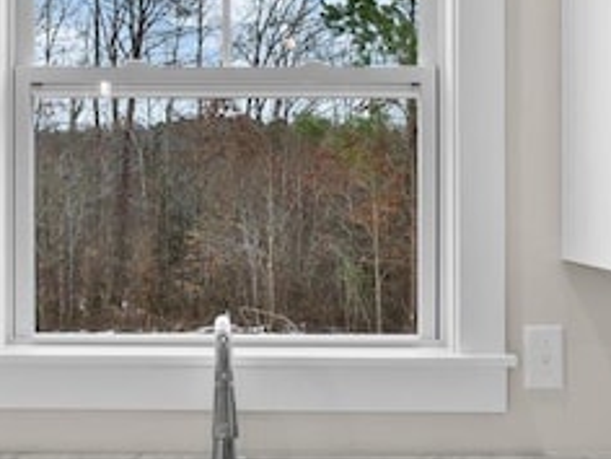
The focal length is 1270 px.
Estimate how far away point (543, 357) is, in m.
2.256
